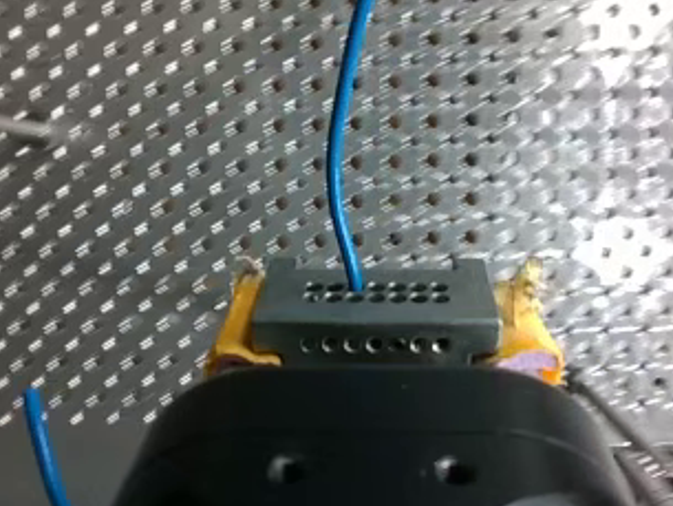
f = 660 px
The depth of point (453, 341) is 11.6cm.
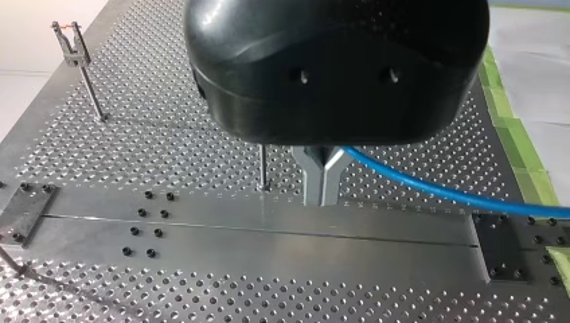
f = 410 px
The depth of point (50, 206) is 55.6cm.
